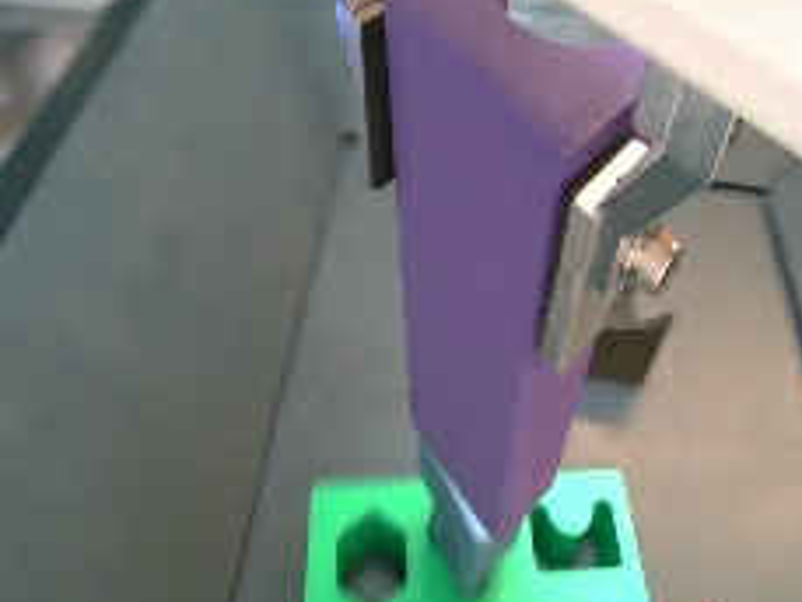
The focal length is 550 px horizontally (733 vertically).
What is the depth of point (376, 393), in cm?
49.1
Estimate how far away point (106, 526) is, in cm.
34.3
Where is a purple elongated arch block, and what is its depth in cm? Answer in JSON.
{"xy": [492, 120], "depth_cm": 12.5}
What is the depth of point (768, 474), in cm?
47.2
